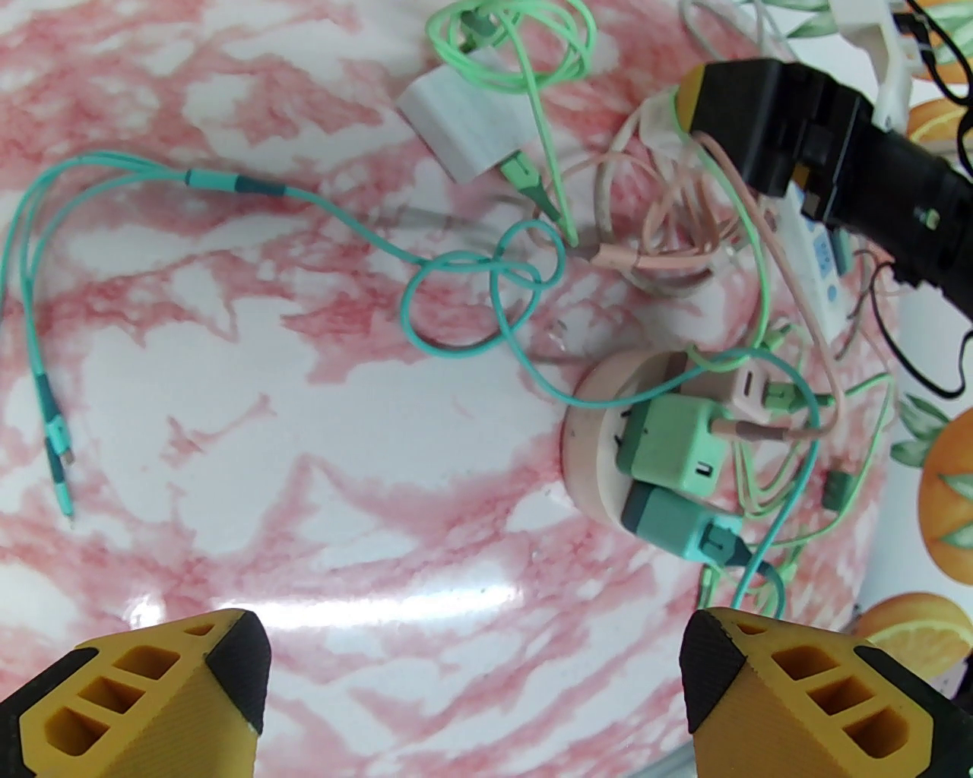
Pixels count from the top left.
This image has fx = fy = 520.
<question>From the camera's perspective, should a hand pushing the green plug located at 673,448 sideways away from the gripper start on its right or left side?</question>
<answer>left</answer>
<question>Scanning the photo from right to left, which object comes up first: the round pink socket located at 585,448 or the pink plug located at 749,387?</question>
<answer>the pink plug</answer>
<question>Suppose the robot picks up the round pink socket located at 585,448, then the pink plug located at 749,387. Which way does its hand move between the picks, right or left?</question>
<answer>right</answer>
<question>If a vertical line through the gripper splits the frame and I delete the piece holding the teal plug located at 670,520, is it the right or left piece that gets deleted?</question>
<answer>right</answer>
